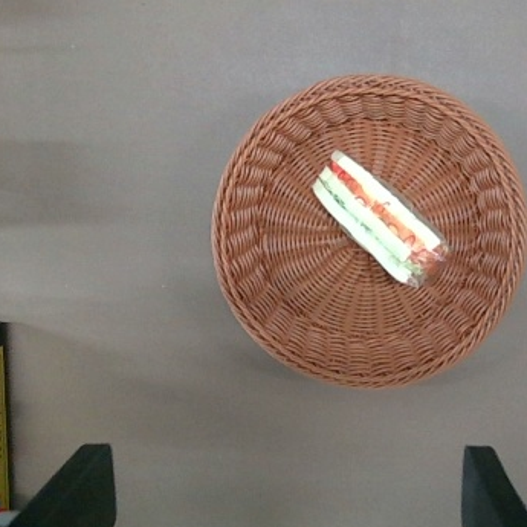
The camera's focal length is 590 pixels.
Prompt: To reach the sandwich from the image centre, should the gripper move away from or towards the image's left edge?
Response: away from

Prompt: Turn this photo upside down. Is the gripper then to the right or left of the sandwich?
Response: right

